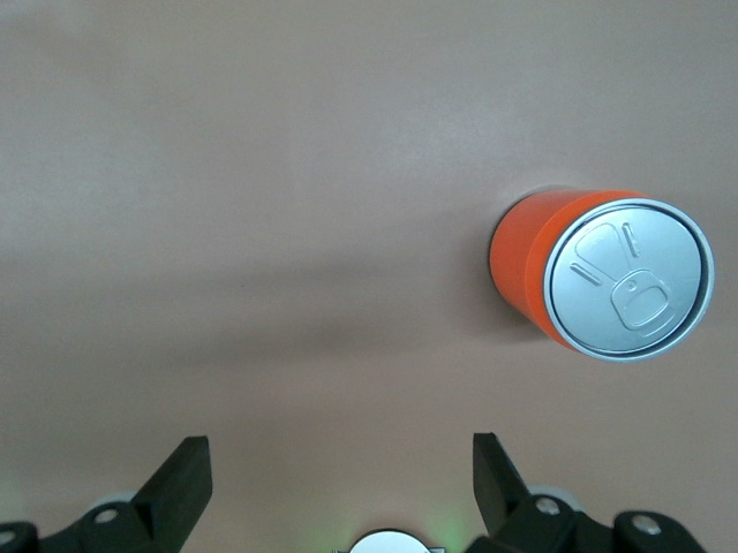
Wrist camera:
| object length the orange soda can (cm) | 25 |
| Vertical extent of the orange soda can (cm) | 20 |
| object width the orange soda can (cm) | 16 |
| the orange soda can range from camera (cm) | 44 |
